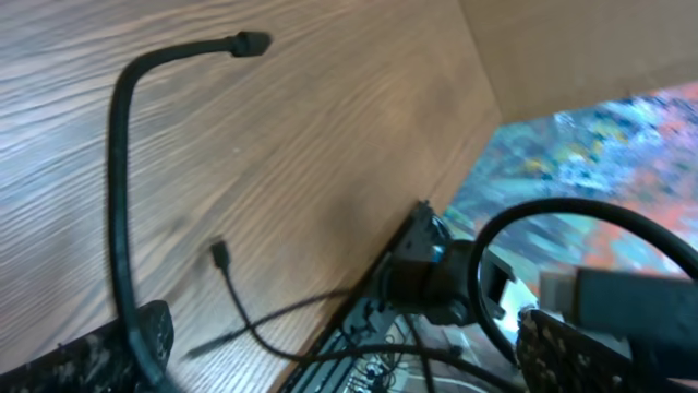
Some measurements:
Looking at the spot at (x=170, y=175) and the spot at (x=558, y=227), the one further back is the spot at (x=558, y=227).
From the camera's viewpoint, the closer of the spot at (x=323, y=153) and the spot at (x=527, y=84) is the spot at (x=323, y=153).
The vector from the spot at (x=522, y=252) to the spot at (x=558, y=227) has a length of 15.7 cm.
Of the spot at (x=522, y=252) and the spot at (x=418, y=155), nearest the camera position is the spot at (x=418, y=155).
